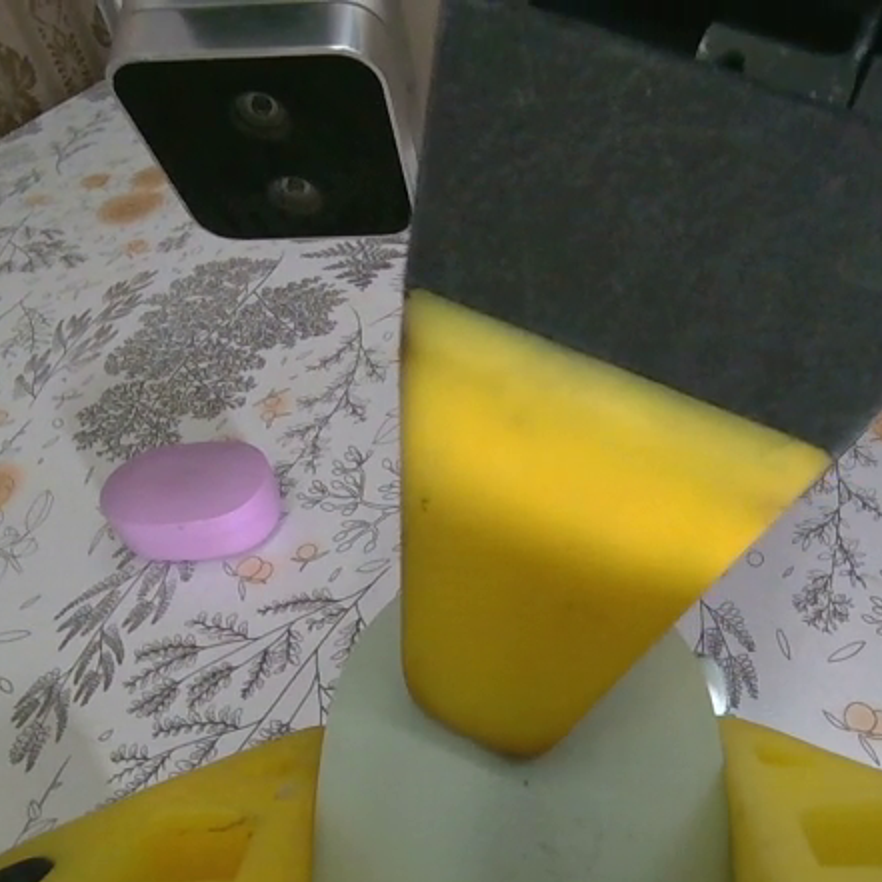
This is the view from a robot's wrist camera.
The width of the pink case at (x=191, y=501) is 59 mm.
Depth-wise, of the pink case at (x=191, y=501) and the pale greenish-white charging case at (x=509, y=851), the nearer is the pale greenish-white charging case.
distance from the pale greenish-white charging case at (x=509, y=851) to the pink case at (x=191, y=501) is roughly 224 mm
